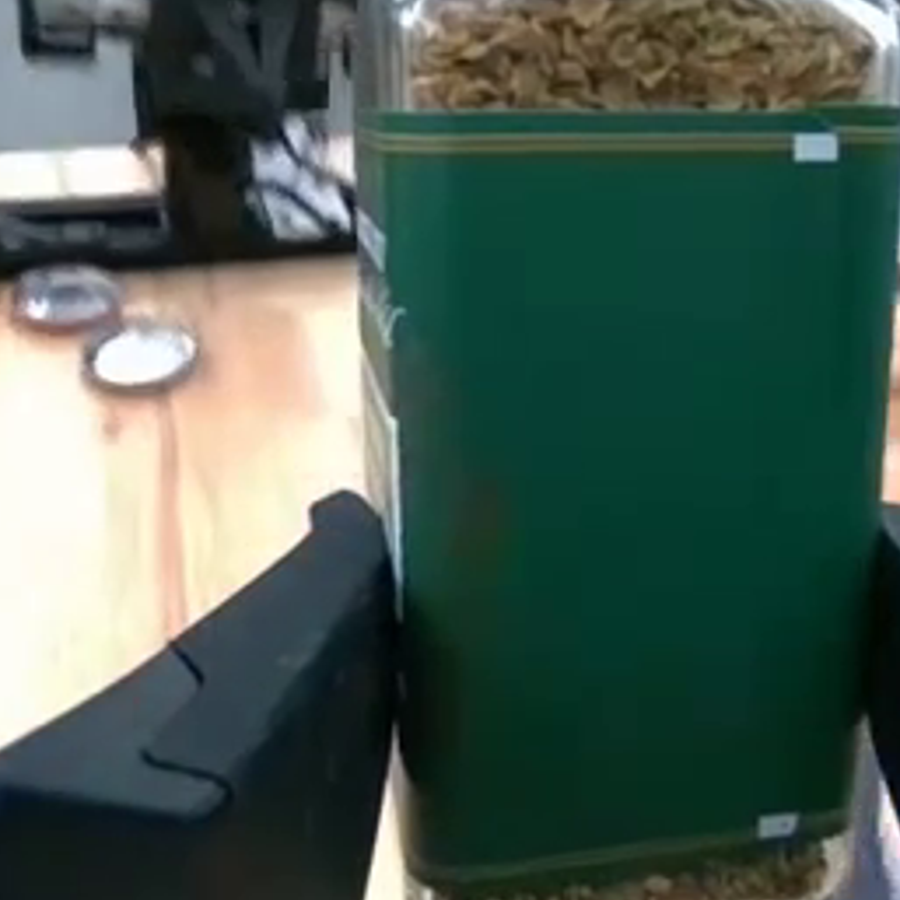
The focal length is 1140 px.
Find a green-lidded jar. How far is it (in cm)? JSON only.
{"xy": [632, 61], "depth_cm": 8.5}
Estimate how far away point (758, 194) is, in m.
0.086
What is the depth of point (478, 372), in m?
0.086
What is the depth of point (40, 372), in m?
0.613
